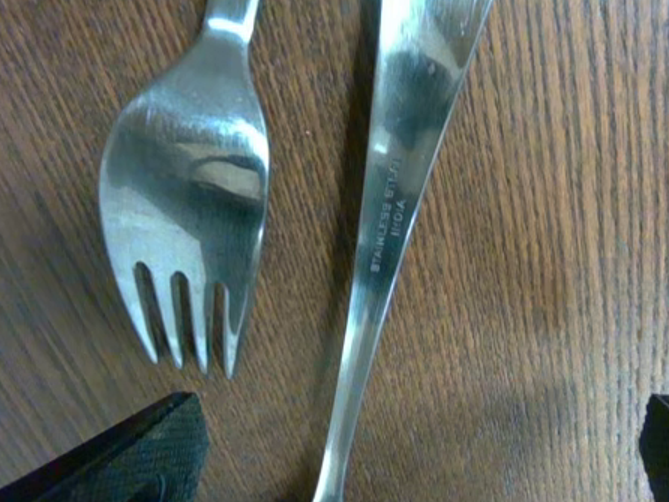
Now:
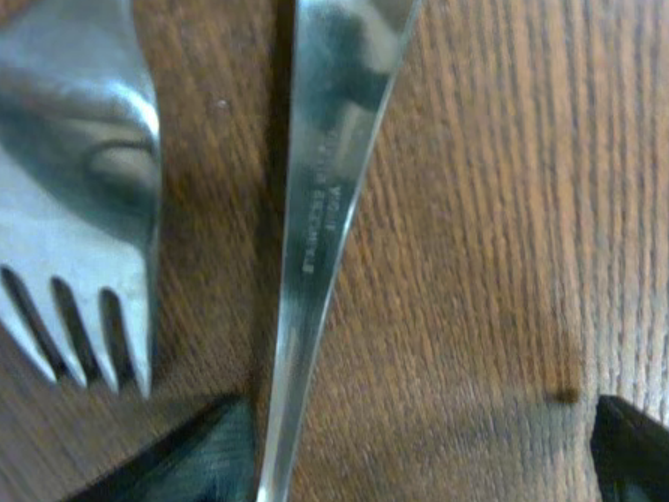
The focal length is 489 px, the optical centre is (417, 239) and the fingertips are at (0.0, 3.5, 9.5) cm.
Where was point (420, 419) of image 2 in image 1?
[461, 403]
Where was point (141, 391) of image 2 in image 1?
[226, 372]
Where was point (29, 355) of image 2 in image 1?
[140, 337]
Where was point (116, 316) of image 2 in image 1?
[219, 306]
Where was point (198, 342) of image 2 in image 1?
[275, 331]
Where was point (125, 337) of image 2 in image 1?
[222, 324]
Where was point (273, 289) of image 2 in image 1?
[340, 286]
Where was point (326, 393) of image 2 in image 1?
[380, 378]
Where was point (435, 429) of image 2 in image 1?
[474, 413]
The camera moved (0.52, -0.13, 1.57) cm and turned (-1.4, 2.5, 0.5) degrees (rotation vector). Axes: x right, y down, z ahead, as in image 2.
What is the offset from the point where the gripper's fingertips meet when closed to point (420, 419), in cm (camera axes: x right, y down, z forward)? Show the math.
Match in image 1: (461, 403)
Lens distortion: small
Corrected for the turn = (461, 403) rotated by (1.4, -2.5, -0.5) degrees = (441, 389)
Shift in y = 389 - 419 = -30 px
Pixels from centre = 389 - 239 = 150 px
Depth = (focal length · move down - pixels from centre · move ahead) / shift = (489 · (-0.13) - 150 · 1.57) / (-30) = (-63.57 - 235.5) / (-30) = -299.07 / (-30) = 10.0 cm
Right of the camera = (x - centre x) · depth / focal length = (420 - 417) · 10.0 / 489 = 0.1 cm
Down from the camera = (y - centre y) · depth / focal length = (419 - 239) · 10.0 / 489 = 3.7 cm
From the fingertips = (right, down, depth) - fingertips = (0.1, 3.7, 10.0) - (0.0, 3.5, 9.5) = (0.1, 0.2, 0.5) cm
Would the fingertips close on that exact spot? yes
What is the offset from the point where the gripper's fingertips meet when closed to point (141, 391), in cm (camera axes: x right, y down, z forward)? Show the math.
Match in image 1: (226, 372)
Lens distortion: small
Corrected for the turn = (226, 372) rotated by (1.4, -2.5, -0.5) degrees = (203, 363)
Shift in x = 203 - 141 = 62 px
Pixels from centre = 203 - 417 = -214 px
Depth = (focal length · move right - pixels from centre · move ahead) / shift = (489 · 0.52 - (-214) · 1.57) / 62 = (254.28 - (-335.98)) / 62 = 590.26 / 62 = 9.5 cm
Right of the camera = (x - centre x) · depth / focal length = (141 - 417) · 9.5 / 489 = -5.4 cm
Down from the camera = (y - centre y) · depth / focal length = (391 - 239) · 9.5 / 489 = 3.0 cm
From the fingertips = (right, down, depth) - fingertips = (-5.4, 3.0, 9.5) - (0.0, 3.5, 9.5) = (-5.4, -0.5, 0.0) cm
Would the fingertips close on that exact spot? no
